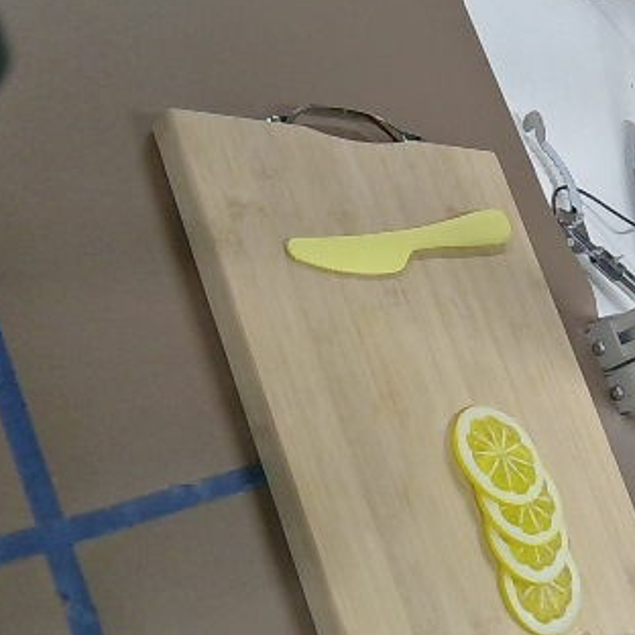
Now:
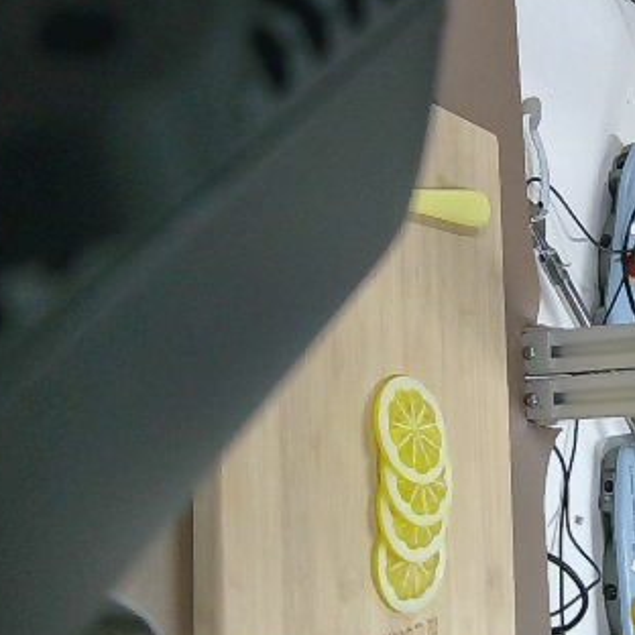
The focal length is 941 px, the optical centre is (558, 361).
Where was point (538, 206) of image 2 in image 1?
[572, 212]
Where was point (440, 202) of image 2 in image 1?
[456, 230]
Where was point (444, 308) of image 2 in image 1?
[494, 329]
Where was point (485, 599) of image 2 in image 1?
[634, 600]
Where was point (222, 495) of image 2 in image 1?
[325, 571]
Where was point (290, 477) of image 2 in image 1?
[389, 535]
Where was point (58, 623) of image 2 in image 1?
on the gripper
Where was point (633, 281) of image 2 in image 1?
out of view
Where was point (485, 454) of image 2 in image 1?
[585, 458]
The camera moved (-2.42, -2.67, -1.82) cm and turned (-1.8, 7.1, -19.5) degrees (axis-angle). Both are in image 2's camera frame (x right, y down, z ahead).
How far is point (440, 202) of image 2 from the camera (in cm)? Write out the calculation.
In image 1: (456, 230)
Lens distortion: small
Corrected for the turn = (456, 230) rotated by (1.8, -7.1, 19.5) degrees = (394, 150)
Disparity in y = 150 − 202 = -52 px
Pixels from centre = 150 − 361 = -211 px
Depth = (focal length × move down − pixels from centre × move ahead) ÷ disparity = (941 × (-2.67) − (-211) × (-1.82)) ÷ (-52) = (-2512.47 − 384.02) ÷ (-52) = -2896.49 ÷ (-52) = 55.7 cm
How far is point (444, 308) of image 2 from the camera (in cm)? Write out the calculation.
In image 1: (494, 329)
Lens distortion: small
Corrected for the turn = (494, 329) rotated by (1.8, -7.1, 19.5) degrees = (397, 259)
Disparity in y = 259 − 308 = -49 px
Pixels from centre = 259 − 361 = -102 px
Depth = (focal length × move down − pixels from centre × move ahead) ÷ disparity = (941 × (-2.67) − (-102) × (-1.82)) ÷ (-49) = (-2512.47 − 185.64) ÷ (-49) = -2698.11 ÷ (-49) = 55.1 cm
